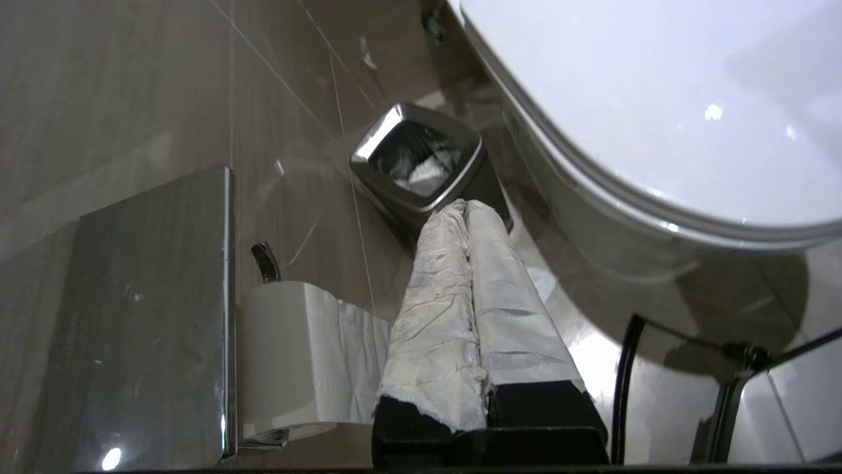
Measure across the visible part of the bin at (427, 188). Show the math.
Actual size ≈ 19.6 cm
Edges: (395, 218), (482, 140)
Size in the image = √((482 − 395)² + (218 − 140)²) = 117 px
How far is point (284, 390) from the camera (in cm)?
27.0
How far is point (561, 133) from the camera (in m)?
0.466
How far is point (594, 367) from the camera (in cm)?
76.7
